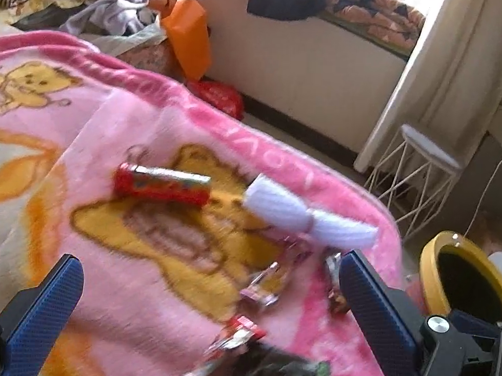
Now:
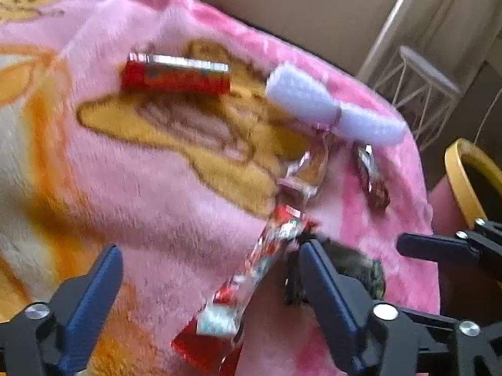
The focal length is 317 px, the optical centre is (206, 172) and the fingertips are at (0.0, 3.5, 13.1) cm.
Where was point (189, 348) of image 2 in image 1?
out of view
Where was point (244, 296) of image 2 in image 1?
out of view
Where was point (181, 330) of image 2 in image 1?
out of view
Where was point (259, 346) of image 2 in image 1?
out of view
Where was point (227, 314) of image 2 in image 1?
out of view
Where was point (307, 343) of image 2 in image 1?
out of view
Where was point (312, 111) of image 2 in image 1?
[285, 221]
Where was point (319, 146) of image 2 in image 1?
[284, 258]
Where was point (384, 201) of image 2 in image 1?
[344, 307]
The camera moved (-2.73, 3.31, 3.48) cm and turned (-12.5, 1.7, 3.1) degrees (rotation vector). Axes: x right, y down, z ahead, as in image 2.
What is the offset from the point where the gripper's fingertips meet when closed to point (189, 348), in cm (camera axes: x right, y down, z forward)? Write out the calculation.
Match in image 1: out of view, so can't triangulate
Estimated depth ≈ 12.8 cm
Right of the camera ≈ -0.8 cm
Down from the camera ≈ 8.0 cm
From the fingertips = (right, down, depth) − fingertips = (-0.8, 8.0, 12.8) − (0.0, 3.5, 13.1) = (-0.8, 4.5, -0.3) cm
Between the fingers? no
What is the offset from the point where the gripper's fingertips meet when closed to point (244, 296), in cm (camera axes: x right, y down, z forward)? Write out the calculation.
Match in image 1: out of view, so can't triangulate
Estimated depth ≈ 14.2 cm
Right of the camera ≈ 1.8 cm
Down from the camera ≈ 5.9 cm
From the fingertips = (right, down, depth) − fingertips = (1.8, 5.9, 14.2) − (0.0, 3.5, 13.1) = (1.8, 2.4, 1.1) cm
Between the fingers? no
